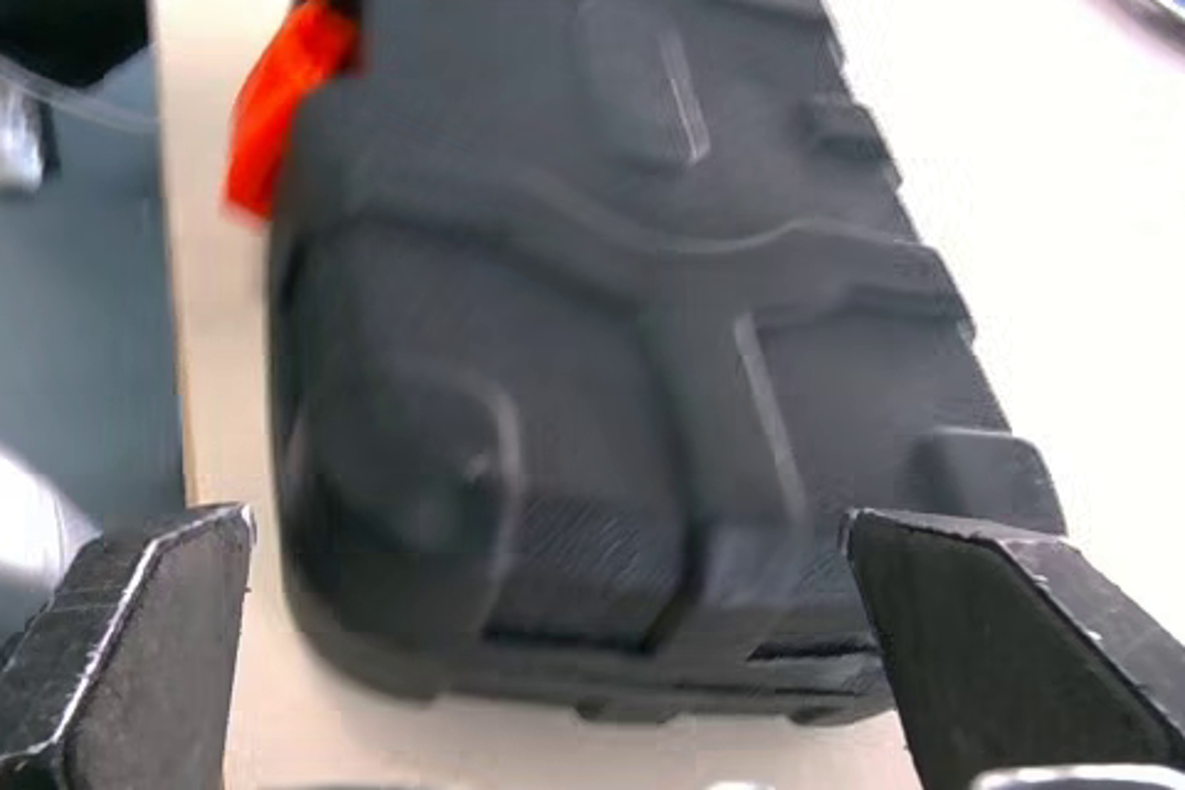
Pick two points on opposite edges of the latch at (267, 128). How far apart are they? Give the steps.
Physical span ≈ 5.1 cm
Edge pixels: (228, 204), (333, 5)
Apparent span = sqrt((333 - 228)^2 + (204 - 5)^2) = 225 px
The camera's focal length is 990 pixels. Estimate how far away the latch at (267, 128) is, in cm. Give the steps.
Distance from the camera = focal length * physical span / apparent span = 990 * 5.1 / 225 = 22.4 cm
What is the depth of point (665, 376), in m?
0.19
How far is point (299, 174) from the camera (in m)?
0.20
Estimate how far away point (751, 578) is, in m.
0.17
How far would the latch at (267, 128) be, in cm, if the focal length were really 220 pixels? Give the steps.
Distance from the camera = focal length * physical span / apparent span = 220 * 5.1 / 225 = 5.0 cm
